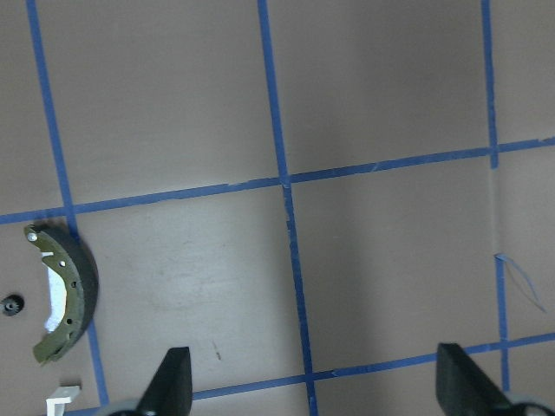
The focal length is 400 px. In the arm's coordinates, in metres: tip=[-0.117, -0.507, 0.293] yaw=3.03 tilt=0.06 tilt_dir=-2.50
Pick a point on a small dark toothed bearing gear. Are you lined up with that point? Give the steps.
Small dark toothed bearing gear: at (12, 305)
Where the gripper would land: (280, 241)
Error right in the picture ≈ -0.300 m
Error up in the picture ≈ -0.063 m
Picture right, in the arm's axes = (cos(yaw), sin(yaw)) = (cos(3.03), sin(3.03)) = (-0.994, 0.111)
Picture up, in the arm's axes = (-sin(yaw), cos(yaw)) = (-0.111, -0.994)
Move = error right × picture right + error up × picture up = -0.300 × (-0.994, 0.111) + (-0.063) × (-0.111, -0.994) = (0.305, 0.029) m
Goal = tip + move = (-0.117, -0.507) + (0.305, 0.029) = (0.188, -0.478) m
Length of the move = √(0.305² + 0.029²) = 0.306 m
Lined up (within 0.02 m)? 0.306 ≥ 0.02, so no
